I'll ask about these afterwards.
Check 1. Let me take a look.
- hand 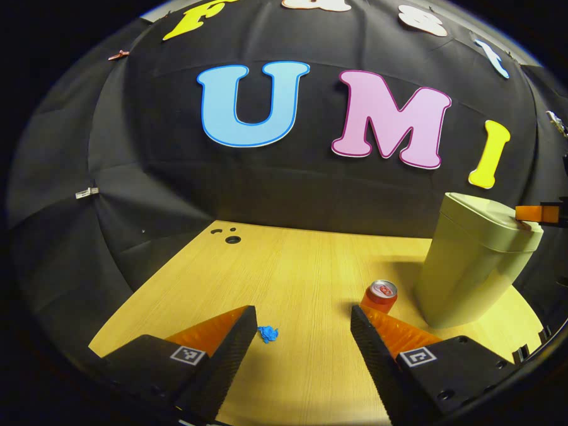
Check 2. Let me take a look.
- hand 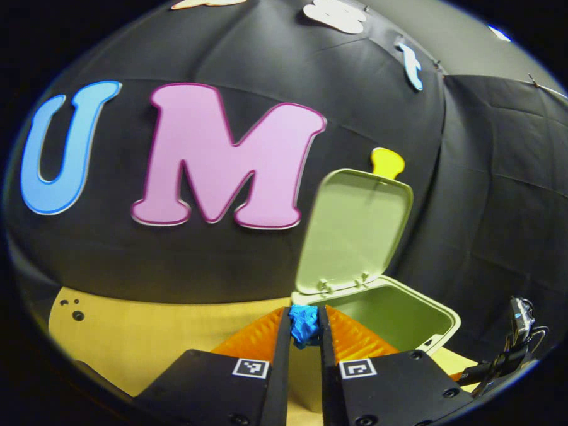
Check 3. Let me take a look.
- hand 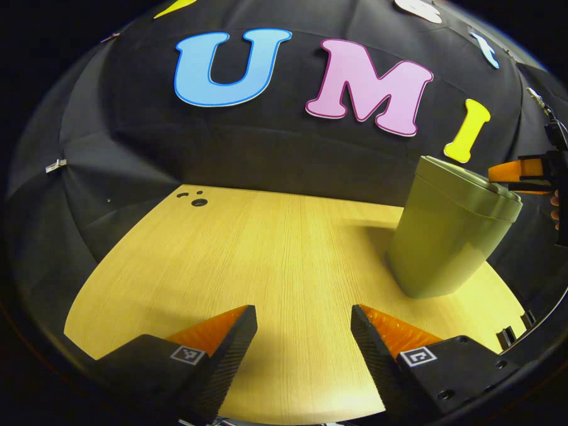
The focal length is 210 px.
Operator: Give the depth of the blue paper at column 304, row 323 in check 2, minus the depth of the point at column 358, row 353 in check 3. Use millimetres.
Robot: -119 mm
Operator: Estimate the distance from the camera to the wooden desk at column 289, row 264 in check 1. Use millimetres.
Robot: 551 mm
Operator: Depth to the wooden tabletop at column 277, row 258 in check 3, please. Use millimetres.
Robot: 439 mm
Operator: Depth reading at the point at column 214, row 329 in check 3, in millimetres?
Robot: 106 mm
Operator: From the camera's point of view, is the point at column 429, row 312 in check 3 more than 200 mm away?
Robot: yes
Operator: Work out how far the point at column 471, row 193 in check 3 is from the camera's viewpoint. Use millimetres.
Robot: 190 mm
